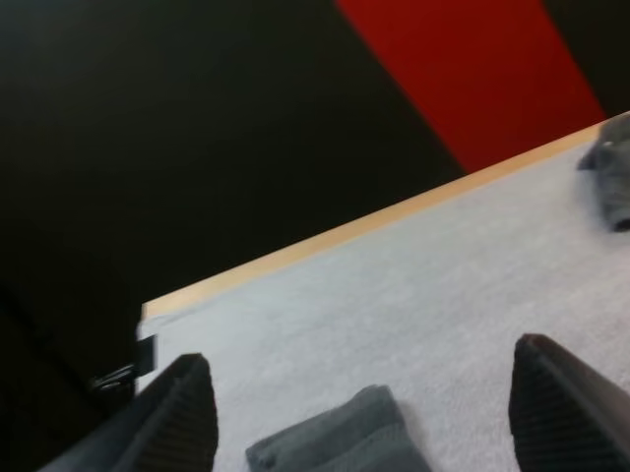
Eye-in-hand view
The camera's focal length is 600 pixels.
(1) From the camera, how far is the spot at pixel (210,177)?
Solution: Approximately 102.7 centimeters.
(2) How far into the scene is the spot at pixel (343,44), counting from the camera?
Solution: Approximately 95.2 centimeters.
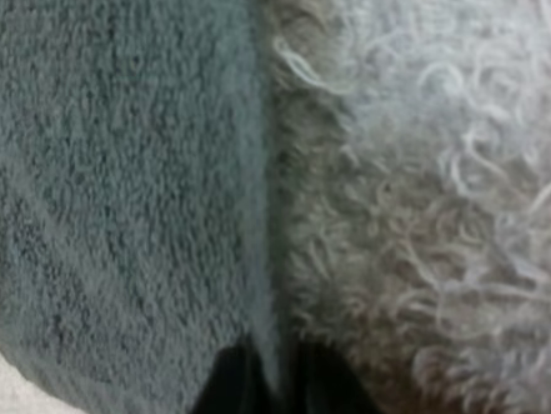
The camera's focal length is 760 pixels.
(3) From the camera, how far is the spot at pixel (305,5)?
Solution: Approximately 8.4 centimeters.
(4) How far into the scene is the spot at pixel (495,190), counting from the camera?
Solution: Approximately 7.9 centimeters.
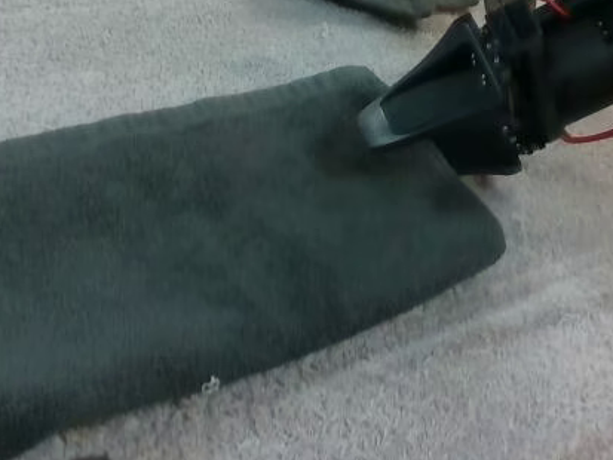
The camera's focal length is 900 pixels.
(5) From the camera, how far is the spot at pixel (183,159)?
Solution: Approximately 44.5 centimeters.
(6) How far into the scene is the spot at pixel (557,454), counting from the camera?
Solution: Approximately 45.9 centimeters.
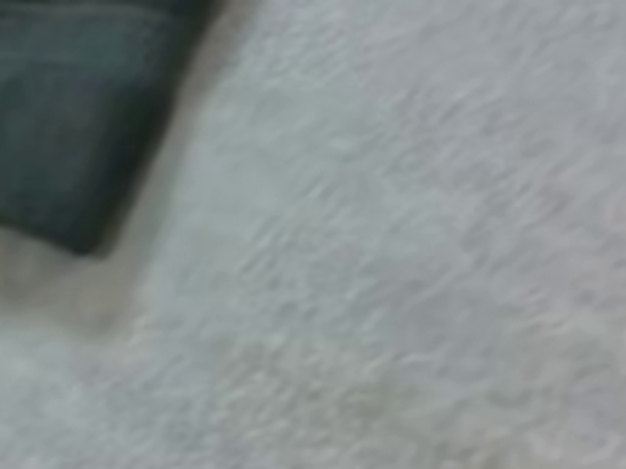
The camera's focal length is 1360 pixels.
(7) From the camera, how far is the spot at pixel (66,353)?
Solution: Approximately 49.5 centimeters.
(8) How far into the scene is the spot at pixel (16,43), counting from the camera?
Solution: Approximately 53.2 centimeters.
